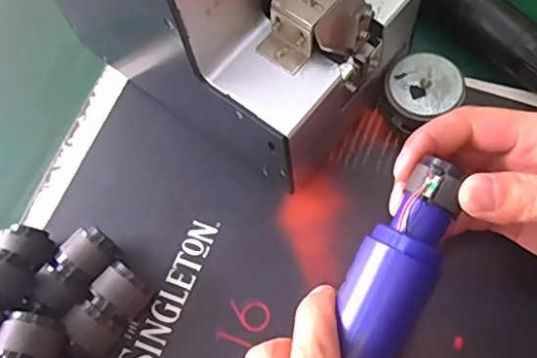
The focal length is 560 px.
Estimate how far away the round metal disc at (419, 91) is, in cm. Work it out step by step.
Endpoints: (384, 86), (464, 86)
True span ≈ 5.1 cm
Span in pixels = 464 - 384 = 80 px
Depth = focal length · true span / span in pixels = 560 · 5.1 / 80 = 35.7 cm
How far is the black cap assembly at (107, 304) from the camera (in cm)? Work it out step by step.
Endpoints: (135, 276), (73, 352)
True span ≈ 5.4 cm
Span in pixels = √((135 - 73)² + (352 - 276)²) = 98 px
Depth = focal length · true span / span in pixels = 560 · 5.4 / 98 = 30.9 cm
